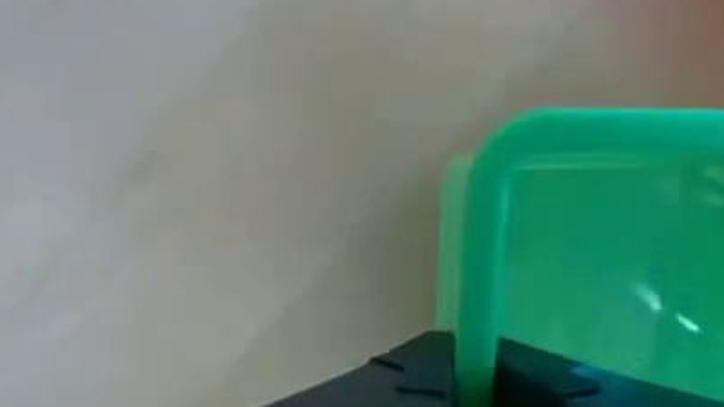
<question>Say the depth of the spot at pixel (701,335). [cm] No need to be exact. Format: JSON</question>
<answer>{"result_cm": 16}</answer>
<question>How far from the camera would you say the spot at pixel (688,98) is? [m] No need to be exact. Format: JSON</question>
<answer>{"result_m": 0.15}</answer>
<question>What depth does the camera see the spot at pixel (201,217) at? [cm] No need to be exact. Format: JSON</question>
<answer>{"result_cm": 15}</answer>
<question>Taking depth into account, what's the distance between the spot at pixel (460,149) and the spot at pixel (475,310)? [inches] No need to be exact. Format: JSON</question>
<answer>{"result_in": 3}</answer>
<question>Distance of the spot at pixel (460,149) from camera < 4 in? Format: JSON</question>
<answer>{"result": false}</answer>
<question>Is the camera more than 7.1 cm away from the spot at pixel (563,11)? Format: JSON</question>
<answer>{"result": true}</answer>
